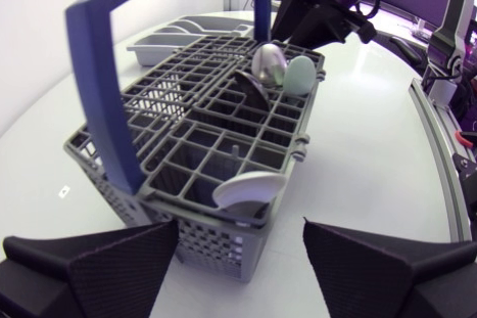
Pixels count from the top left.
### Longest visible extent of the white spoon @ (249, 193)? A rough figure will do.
About 28 millimeters, I think.

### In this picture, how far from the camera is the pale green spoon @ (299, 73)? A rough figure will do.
Looks like 144 millimeters.

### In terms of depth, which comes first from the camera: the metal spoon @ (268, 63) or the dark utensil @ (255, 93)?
The nearer one is the dark utensil.

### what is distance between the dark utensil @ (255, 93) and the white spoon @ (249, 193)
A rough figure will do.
They're about 70 millimeters apart.

